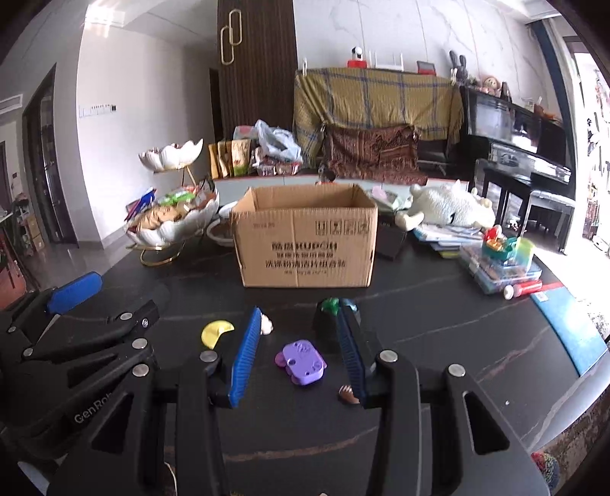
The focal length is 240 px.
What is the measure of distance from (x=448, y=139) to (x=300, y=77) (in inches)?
45.79

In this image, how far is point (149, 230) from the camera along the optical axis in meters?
0.438

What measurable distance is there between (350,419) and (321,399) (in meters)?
0.044

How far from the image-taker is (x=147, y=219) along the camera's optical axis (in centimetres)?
45.4

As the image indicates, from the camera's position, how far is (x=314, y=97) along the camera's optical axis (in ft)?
4.563

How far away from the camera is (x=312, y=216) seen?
0.347 meters

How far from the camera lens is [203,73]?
284.2 centimetres

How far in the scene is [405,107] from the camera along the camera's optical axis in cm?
130.9

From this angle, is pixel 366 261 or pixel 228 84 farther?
pixel 228 84

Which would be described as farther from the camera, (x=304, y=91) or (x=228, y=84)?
(x=228, y=84)

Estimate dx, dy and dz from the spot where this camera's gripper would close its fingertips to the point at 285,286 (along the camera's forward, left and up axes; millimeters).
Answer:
(294, 24, -33)

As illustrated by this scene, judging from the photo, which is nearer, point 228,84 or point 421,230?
point 421,230

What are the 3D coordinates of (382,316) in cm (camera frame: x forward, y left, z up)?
(34.2, -13.3, -10.7)

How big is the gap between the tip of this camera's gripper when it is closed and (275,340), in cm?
21.5

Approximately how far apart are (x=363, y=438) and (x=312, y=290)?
0.883 feet

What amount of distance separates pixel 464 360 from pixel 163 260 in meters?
0.675

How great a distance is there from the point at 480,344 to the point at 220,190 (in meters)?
1.704

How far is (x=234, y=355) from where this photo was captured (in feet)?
0.259

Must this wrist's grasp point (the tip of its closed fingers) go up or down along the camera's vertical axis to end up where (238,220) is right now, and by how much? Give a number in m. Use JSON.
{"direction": "up", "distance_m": 0.081}

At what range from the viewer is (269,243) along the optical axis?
37.7 cm

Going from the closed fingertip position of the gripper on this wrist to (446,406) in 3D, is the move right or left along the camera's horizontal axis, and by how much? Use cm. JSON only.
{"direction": "right", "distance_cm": 4.7}

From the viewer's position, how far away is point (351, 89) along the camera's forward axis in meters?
1.328

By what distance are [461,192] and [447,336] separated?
0.423 m

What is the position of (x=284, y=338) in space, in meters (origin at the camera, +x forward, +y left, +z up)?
(0.322, 0.021, -0.130)

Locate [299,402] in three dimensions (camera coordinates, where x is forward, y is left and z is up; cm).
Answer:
(23.1, -0.1, -17.9)

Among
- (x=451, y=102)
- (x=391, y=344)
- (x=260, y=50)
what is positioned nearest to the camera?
(x=391, y=344)

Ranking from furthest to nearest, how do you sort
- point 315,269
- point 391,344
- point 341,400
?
point 315,269
point 391,344
point 341,400
